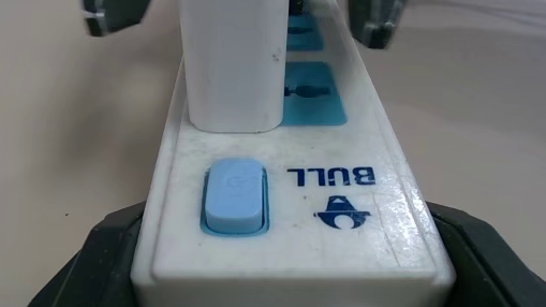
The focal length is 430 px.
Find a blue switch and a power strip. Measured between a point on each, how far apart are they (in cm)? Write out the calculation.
Blue switch: pixel (233, 198), depth ≈ 7.9 cm
Power strip: pixel (324, 234), depth ≈ 7.6 cm
Difference across the image ≈ 1.8 cm
Depth difference = 7.9 − 7.6 = 0.3 cm
Total distance = √(difference across the image² + depth difference²) = √(1.8² + 0.3²) = 1.8 cm
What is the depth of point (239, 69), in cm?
7.9
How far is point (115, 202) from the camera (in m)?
0.114
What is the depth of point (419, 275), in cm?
7.1
